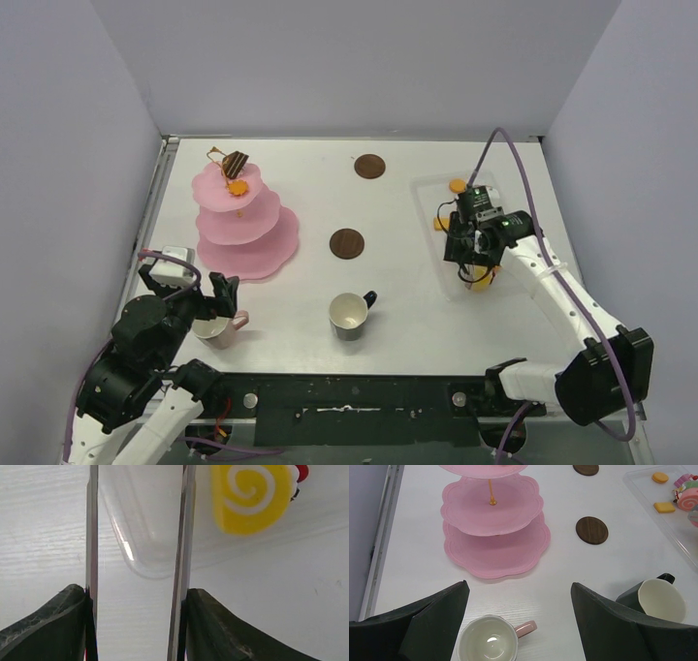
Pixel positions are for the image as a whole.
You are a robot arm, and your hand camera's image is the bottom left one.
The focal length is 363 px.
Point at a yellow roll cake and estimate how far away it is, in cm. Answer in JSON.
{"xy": [250, 488], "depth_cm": 23.4}
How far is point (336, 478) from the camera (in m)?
0.265
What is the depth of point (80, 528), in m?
0.284
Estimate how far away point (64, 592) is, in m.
0.129
